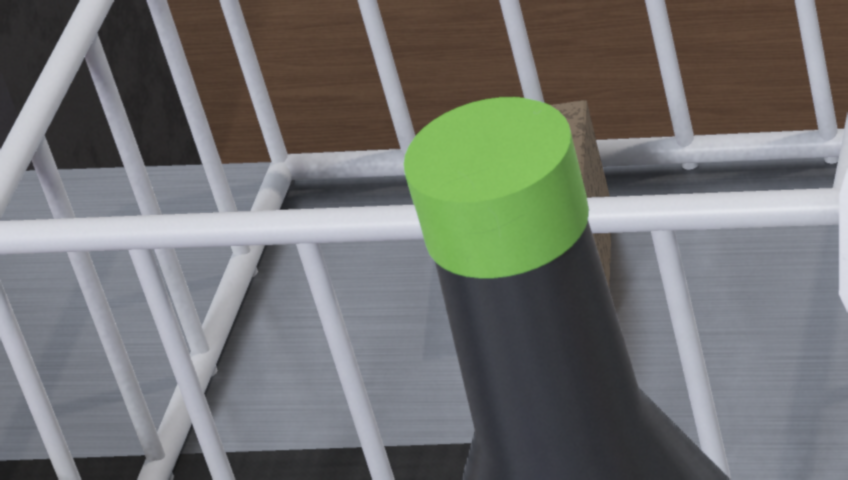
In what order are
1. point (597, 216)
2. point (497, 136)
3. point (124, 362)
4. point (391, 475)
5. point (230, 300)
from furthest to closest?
point (230, 300) > point (124, 362) > point (391, 475) > point (597, 216) > point (497, 136)

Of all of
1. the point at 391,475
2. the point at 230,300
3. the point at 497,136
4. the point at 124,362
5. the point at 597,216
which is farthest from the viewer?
the point at 230,300

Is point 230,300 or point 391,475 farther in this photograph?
point 230,300

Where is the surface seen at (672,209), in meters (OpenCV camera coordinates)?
(0.063, -0.008, 0.759)

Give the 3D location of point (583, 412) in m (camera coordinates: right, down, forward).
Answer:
(0.029, 0.031, 0.544)

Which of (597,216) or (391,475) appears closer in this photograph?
(597,216)

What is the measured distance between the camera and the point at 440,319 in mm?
978

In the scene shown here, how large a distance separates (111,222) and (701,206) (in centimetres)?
16.3

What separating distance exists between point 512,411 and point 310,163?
51.0 cm

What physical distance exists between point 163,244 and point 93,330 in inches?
8.57

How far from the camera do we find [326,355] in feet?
3.205

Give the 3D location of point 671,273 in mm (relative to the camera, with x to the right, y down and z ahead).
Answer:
(64, 9, 773)

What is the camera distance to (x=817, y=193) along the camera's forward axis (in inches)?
29.48

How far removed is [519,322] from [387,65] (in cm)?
48.8

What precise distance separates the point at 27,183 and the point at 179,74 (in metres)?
0.148

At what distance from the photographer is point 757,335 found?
93.6 cm

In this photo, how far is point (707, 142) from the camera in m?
1.003

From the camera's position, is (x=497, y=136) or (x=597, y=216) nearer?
(x=497, y=136)

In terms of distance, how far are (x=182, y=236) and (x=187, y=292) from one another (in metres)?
0.162

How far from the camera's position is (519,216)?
0.516 metres

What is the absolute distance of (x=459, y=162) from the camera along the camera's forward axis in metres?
0.523

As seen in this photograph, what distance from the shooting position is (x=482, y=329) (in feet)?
1.750

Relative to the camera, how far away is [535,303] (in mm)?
528
